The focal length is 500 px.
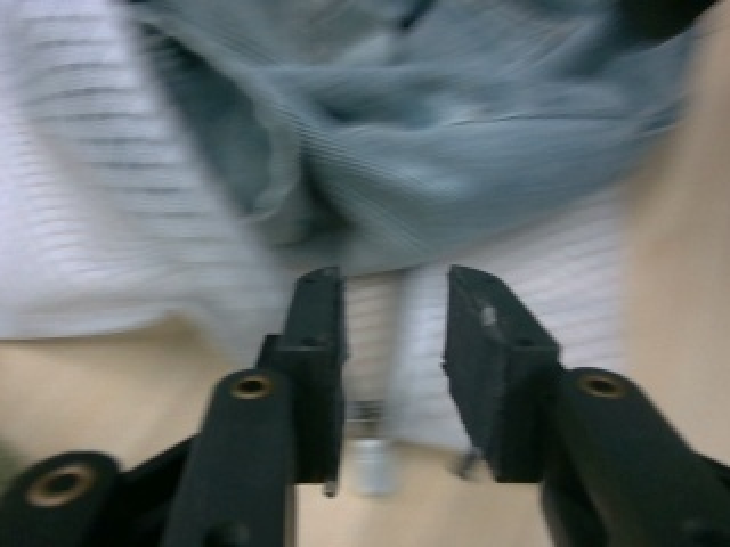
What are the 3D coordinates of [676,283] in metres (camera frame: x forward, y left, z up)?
(0.184, -0.115, -0.004)

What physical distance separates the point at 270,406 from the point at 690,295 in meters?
0.175

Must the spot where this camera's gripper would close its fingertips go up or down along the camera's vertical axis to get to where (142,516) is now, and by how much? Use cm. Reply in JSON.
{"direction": "down", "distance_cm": 2.3}

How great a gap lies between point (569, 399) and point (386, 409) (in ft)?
0.346

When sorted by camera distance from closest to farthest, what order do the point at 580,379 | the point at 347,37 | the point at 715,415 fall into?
the point at 580,379 < the point at 715,415 < the point at 347,37

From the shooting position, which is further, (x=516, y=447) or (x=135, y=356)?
(x=135, y=356)

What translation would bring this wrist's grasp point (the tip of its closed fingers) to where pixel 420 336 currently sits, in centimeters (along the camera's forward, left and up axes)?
(6.3, -1.2, -1.5)

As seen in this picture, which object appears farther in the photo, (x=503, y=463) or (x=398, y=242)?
(x=398, y=242)

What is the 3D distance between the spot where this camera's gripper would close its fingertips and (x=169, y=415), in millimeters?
107

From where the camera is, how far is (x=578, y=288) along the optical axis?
7.31 inches

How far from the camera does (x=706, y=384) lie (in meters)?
0.167

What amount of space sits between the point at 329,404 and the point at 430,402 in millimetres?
96

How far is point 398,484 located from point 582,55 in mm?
192

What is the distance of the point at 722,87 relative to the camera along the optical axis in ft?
0.753

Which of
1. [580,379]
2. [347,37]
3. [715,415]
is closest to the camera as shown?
[580,379]

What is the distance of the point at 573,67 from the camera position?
0.710ft

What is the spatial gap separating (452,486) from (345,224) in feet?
0.305

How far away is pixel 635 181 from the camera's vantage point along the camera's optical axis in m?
0.207

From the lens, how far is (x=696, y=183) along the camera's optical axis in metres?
0.205

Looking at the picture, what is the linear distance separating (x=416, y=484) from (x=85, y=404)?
12.2 cm

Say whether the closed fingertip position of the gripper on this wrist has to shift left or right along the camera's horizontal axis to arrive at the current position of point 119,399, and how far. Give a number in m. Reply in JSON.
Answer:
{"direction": "left", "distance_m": 0.097}

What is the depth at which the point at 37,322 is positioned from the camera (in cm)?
18.5

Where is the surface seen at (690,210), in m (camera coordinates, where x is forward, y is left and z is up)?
(0.199, -0.130, 0.025)

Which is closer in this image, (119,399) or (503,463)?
(503,463)

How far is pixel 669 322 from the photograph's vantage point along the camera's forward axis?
0.177 metres

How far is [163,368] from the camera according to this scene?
0.183m

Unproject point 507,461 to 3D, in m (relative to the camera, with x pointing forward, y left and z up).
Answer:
(0.073, -0.021, -0.028)
